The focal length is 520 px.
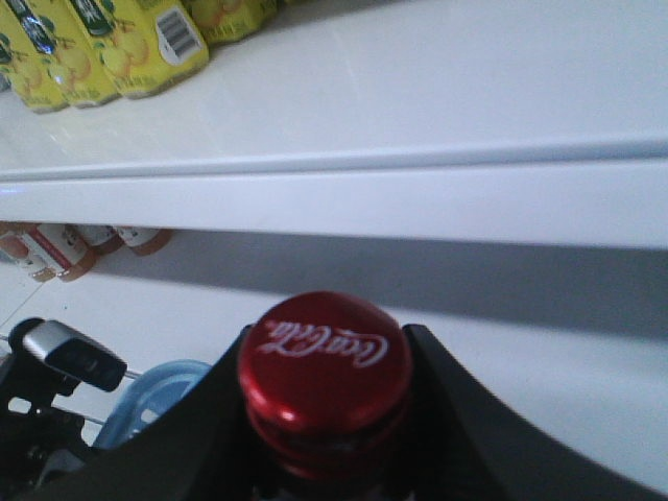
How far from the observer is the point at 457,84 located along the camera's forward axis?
219 mm

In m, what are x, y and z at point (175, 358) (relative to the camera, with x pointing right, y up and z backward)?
(-0.183, -0.145, -0.606)

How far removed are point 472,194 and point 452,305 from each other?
36.3 centimetres

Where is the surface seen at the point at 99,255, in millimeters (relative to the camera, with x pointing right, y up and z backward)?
(-383, -33, -852)

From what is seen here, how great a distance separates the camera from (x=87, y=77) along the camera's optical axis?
377 millimetres

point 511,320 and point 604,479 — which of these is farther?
point 511,320

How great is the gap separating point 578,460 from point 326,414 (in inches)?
1.32

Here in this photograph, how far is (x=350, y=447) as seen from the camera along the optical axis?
75mm

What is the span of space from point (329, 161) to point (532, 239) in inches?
3.31

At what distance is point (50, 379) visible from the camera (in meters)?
0.333

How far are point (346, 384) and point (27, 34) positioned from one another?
1.286 feet

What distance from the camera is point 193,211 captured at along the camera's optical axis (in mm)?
265

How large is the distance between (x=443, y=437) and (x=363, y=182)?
0.137 meters

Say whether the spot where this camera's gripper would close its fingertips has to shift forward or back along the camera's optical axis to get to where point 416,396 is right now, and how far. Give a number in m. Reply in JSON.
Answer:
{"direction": "back", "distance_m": 0.024}

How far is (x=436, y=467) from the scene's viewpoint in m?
0.065

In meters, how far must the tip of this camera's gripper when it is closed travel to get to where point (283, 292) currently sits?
0.511

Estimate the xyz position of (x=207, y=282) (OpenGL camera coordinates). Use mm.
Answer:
(-169, -64, -697)

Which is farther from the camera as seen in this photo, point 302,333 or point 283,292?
point 283,292

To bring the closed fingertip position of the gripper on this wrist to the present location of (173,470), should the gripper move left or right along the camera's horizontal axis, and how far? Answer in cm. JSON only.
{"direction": "left", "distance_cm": 2.0}

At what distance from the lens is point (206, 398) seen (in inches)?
3.37

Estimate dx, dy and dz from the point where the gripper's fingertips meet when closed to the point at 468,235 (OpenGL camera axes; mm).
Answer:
(49, 30, -68)

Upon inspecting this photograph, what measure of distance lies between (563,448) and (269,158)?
0.182 metres

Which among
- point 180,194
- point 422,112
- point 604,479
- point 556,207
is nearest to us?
point 604,479

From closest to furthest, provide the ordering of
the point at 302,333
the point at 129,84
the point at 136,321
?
1. the point at 302,333
2. the point at 129,84
3. the point at 136,321

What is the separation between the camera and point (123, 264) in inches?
31.66

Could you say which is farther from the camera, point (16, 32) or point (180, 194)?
point (16, 32)

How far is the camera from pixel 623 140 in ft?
0.509
